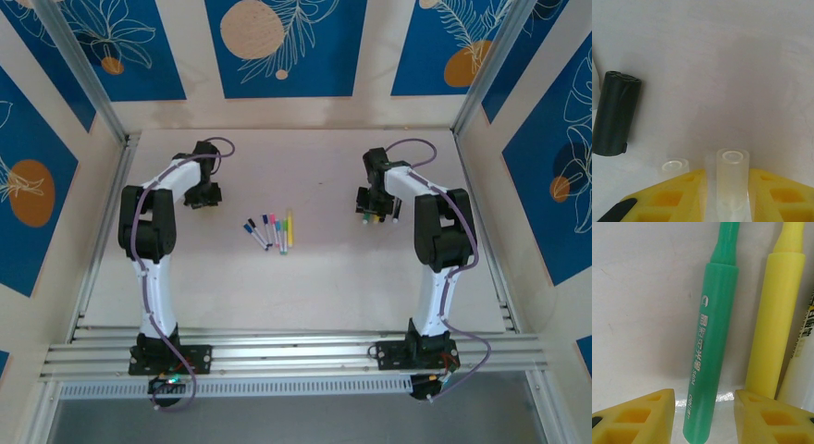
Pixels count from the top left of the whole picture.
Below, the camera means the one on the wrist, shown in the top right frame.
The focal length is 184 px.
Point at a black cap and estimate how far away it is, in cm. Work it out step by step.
Position in the image: (614, 112)
Endpoints: (605, 156), (624, 74)
Size in pixels = sqrt((624 - 605)^2 + (156 - 74)^2) = 84 px
Actual size: about 3.9 cm
Distance = focal length * actual size / size in pixels = 184 * 3.9 / 84 = 8.5 cm
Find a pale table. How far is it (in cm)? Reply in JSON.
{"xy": [770, 91], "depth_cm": 8.3}
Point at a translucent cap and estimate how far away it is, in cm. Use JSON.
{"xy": [732, 177], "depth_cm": 9.0}
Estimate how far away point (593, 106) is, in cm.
8.4
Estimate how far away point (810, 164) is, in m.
0.089
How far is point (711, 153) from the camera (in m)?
0.094
